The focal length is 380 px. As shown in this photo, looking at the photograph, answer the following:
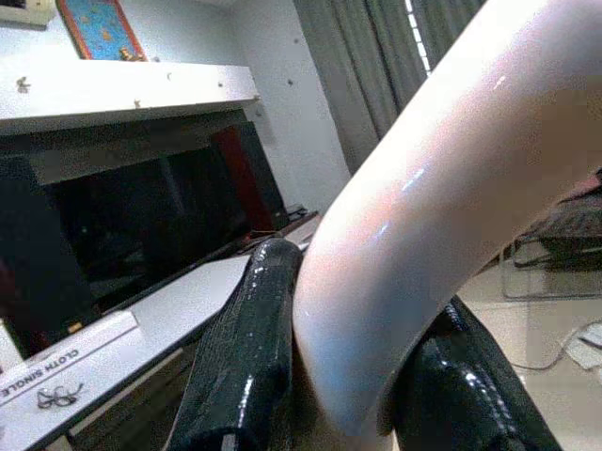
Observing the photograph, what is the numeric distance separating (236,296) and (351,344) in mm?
22

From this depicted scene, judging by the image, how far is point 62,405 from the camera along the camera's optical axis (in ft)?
2.67

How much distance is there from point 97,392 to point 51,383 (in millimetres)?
281

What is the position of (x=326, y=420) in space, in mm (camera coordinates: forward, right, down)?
(62, 4, 33)

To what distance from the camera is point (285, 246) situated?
8.1 cm

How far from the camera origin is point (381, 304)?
0.187 feet

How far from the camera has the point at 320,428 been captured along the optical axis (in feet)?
0.21

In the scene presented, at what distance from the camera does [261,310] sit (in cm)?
6.2

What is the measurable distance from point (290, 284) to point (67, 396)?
100.3 centimetres

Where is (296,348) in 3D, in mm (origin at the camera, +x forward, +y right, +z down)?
(63, -1, 21)

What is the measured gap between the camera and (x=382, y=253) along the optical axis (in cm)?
5.7

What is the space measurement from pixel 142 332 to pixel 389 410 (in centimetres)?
115.5

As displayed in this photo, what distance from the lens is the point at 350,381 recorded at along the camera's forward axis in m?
0.06

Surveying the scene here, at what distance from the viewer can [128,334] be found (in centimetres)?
110.4

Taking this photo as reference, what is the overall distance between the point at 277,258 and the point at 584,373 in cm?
144.8

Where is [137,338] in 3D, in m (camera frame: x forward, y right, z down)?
(1.043, -0.449, 0.323)

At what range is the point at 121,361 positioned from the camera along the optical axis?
92.1 centimetres

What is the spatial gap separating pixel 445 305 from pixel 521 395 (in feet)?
0.05
